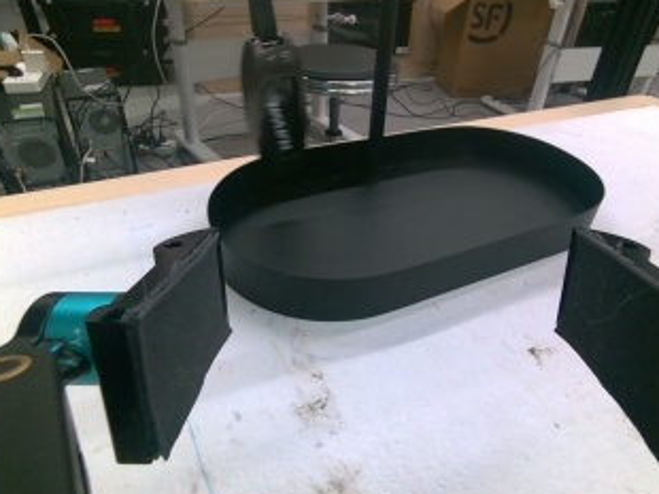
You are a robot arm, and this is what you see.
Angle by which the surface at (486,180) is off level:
3°
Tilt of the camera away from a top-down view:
56°
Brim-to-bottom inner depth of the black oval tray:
0.03 meters
